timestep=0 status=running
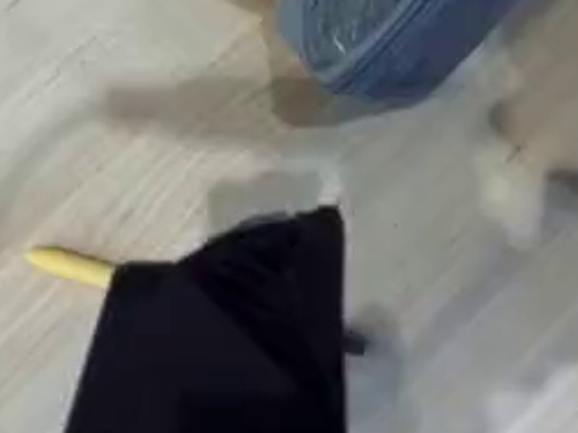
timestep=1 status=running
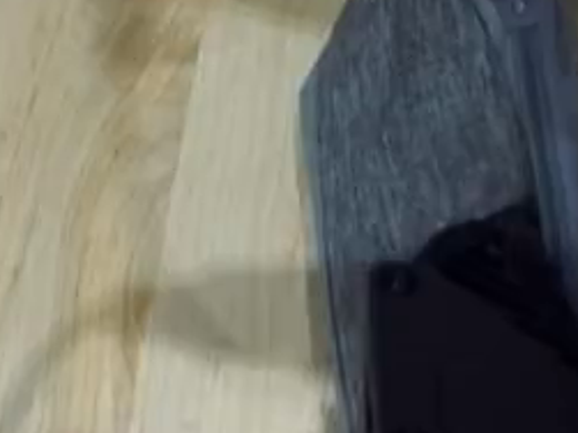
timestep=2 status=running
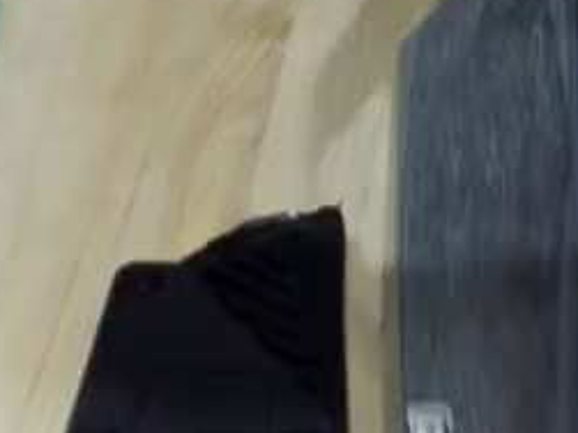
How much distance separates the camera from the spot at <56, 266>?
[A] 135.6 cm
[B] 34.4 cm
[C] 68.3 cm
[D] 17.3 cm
B
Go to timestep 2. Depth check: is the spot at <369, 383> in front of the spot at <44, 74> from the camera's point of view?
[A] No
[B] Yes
B
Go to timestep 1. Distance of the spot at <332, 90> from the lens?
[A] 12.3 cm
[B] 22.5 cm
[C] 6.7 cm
B
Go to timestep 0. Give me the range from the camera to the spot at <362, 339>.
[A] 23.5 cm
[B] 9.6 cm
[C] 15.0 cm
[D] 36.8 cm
D
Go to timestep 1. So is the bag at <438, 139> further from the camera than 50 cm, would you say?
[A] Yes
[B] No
B
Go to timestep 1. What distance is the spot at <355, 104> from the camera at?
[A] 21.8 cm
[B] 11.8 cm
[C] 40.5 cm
A
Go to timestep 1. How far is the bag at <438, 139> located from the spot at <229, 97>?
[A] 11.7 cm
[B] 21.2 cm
A
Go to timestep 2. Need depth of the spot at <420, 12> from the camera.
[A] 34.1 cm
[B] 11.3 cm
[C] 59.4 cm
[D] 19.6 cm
A
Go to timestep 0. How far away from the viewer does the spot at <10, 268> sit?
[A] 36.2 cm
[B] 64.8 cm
A
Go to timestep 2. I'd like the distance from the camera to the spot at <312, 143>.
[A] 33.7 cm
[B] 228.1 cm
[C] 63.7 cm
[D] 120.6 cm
A
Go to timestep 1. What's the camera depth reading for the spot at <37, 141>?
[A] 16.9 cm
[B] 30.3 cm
B
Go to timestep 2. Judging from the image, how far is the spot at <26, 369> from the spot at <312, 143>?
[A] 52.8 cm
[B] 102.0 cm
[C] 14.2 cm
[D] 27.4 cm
C
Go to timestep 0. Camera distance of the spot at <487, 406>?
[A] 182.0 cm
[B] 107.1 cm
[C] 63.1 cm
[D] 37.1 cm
D
